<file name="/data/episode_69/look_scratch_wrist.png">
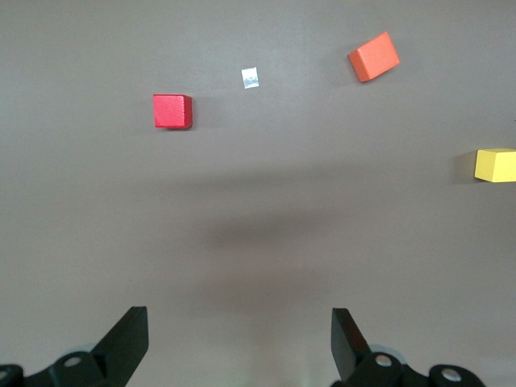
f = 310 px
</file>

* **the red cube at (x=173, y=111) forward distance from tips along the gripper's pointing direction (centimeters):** 32.9
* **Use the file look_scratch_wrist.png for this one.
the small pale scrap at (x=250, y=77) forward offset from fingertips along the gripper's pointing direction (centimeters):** 36.6
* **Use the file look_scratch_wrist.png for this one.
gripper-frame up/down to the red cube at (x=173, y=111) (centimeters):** 16.5 up
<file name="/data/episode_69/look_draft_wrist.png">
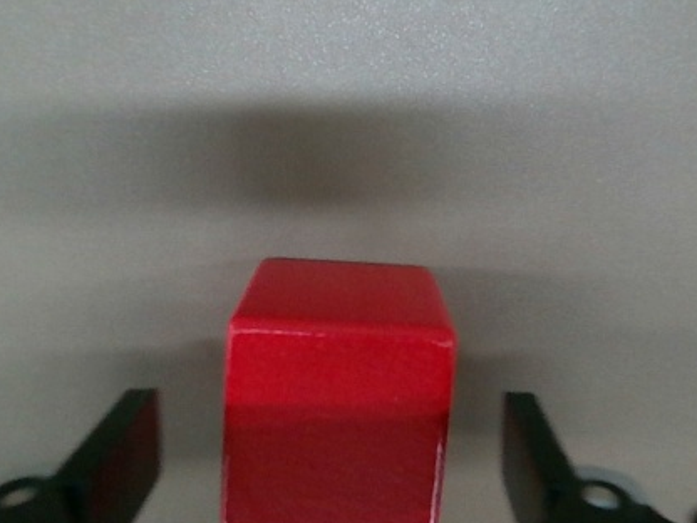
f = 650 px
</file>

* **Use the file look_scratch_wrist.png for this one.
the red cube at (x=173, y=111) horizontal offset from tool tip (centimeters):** 12.3 left
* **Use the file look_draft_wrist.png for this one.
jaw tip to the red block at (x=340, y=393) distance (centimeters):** 2.6
